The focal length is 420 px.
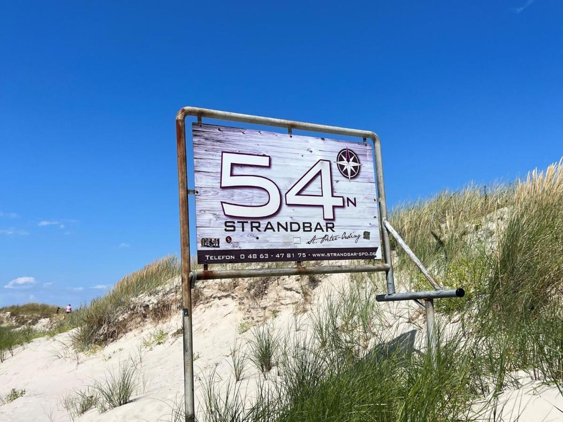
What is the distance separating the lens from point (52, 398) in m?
8.19

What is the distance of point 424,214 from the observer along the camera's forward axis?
357 inches

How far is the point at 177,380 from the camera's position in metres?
7.17

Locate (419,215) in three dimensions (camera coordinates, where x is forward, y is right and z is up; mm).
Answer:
(9195, 3048, -109)

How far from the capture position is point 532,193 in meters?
6.47

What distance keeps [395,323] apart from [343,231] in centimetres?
167

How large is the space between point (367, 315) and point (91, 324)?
9.29m

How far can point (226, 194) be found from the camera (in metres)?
4.44

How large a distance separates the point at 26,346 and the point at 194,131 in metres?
13.1

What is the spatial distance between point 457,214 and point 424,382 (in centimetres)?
615

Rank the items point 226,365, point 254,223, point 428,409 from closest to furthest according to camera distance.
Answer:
1. point 428,409
2. point 254,223
3. point 226,365

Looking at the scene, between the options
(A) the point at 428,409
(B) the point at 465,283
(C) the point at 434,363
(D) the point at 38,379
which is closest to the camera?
(A) the point at 428,409

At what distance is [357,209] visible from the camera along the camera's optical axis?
5.23m

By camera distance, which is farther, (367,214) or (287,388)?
(367,214)

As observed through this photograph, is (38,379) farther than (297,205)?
Yes

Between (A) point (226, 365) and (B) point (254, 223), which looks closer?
(B) point (254, 223)

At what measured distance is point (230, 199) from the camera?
445cm

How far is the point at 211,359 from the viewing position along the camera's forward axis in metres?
7.32

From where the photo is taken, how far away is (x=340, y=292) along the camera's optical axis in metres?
6.87

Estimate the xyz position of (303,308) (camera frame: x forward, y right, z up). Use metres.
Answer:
(7.84, 0.42, -1.84)

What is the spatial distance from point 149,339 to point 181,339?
1031mm

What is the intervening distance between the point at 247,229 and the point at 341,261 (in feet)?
16.6

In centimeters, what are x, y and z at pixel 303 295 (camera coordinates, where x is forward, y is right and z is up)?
(832, 44, -169)
